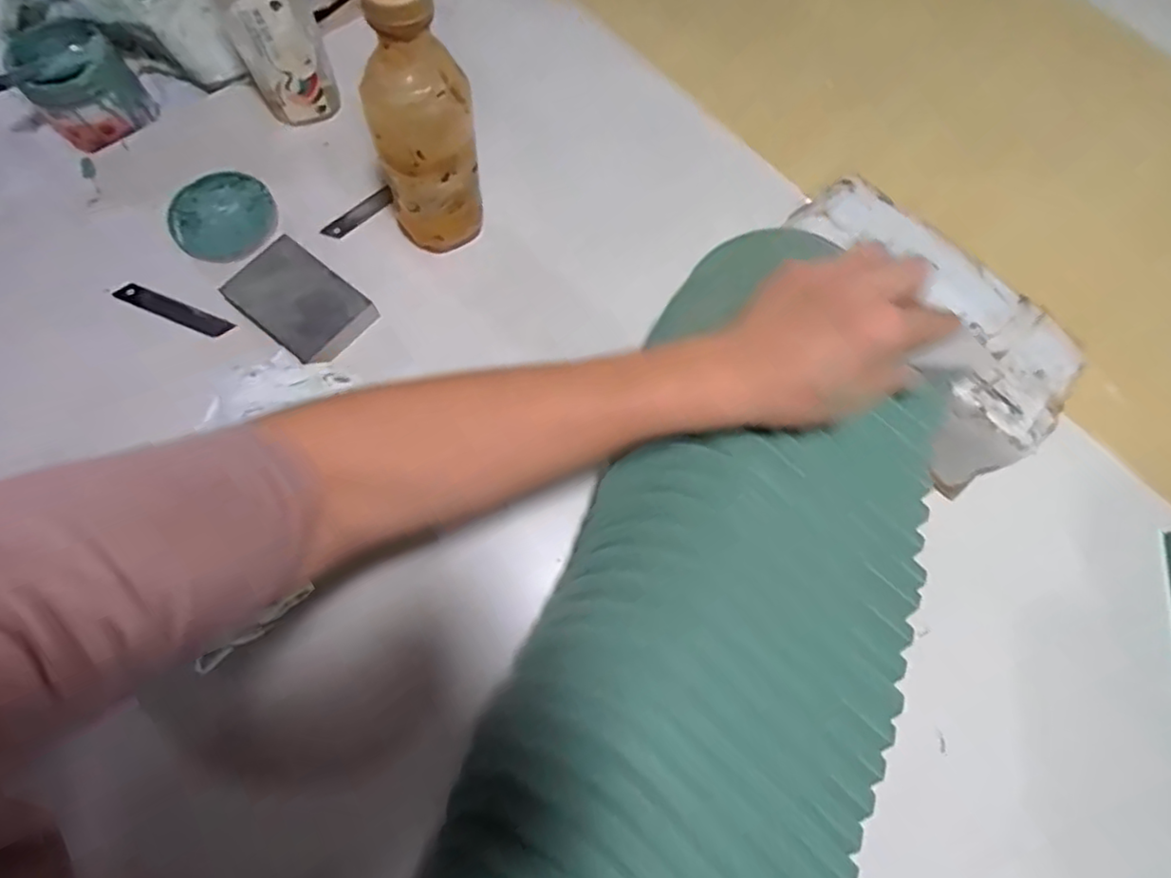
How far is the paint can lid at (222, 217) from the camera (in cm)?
52.7
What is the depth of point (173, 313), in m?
0.50
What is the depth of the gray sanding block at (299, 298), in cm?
49.1
